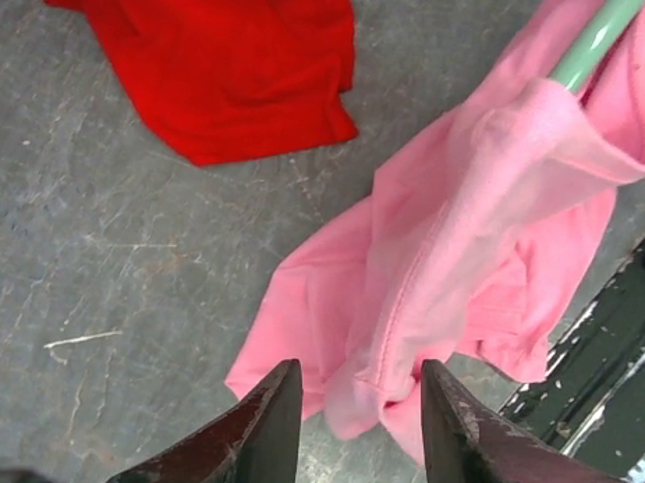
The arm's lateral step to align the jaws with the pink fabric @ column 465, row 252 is 4.0 cm to the right.
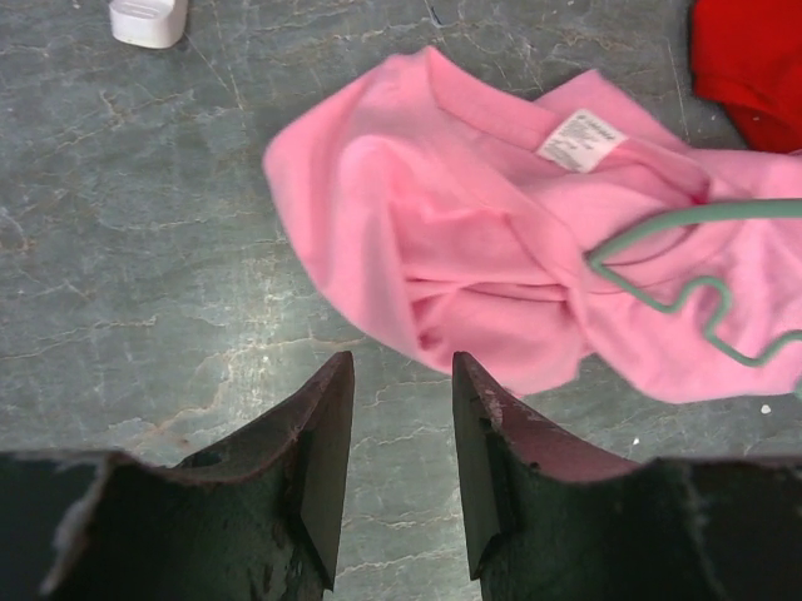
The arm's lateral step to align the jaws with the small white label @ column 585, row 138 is 10.4 cm to the right.
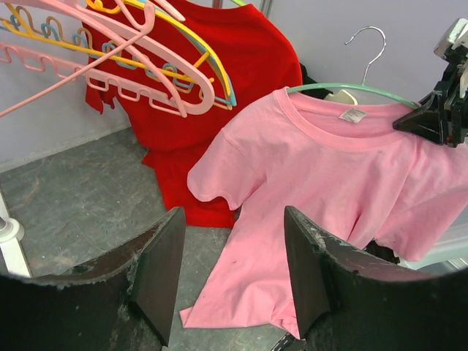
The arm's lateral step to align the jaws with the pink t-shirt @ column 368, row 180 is 22.7 cm to the right.
